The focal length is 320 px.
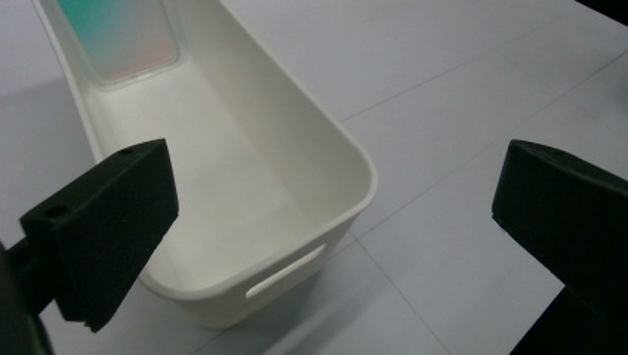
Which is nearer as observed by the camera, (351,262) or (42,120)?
(351,262)

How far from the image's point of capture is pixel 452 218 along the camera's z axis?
242mm

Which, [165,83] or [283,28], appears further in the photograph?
[283,28]

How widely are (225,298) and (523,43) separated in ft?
1.54

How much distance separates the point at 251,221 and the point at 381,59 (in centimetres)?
23.1

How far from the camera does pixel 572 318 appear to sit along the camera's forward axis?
8.44 inches

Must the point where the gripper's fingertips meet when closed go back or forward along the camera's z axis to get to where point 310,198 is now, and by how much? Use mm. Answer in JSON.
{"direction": "forward", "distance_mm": 94}

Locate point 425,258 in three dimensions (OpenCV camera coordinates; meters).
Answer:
(0.077, 0.056, 0.221)

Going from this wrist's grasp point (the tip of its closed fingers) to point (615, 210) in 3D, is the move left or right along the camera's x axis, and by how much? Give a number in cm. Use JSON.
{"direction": "right", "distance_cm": 5.2}

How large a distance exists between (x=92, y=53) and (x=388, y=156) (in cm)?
25.1

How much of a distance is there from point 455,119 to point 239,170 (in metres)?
0.21

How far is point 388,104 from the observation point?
30.6cm

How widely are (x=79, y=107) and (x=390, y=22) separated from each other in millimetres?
357

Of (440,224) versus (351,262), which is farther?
(440,224)

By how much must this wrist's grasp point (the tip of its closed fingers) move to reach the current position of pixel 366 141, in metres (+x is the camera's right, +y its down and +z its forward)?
(0.040, -0.027, 0.167)

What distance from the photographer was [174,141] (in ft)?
0.81

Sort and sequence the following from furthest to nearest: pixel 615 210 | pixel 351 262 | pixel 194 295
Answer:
pixel 351 262 → pixel 194 295 → pixel 615 210

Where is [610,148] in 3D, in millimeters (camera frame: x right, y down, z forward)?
(292, -29, 314)

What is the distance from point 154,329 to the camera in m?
0.18

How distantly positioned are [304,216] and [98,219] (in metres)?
0.16

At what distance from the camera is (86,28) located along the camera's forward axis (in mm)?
242

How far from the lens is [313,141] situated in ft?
0.56

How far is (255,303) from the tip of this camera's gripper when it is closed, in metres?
0.09

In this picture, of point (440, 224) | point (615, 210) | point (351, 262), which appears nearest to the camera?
point (615, 210)

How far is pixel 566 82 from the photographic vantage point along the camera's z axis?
14.50 inches

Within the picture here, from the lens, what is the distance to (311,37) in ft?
1.15

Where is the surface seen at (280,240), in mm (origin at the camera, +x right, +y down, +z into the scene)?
(-22, 41, 213)
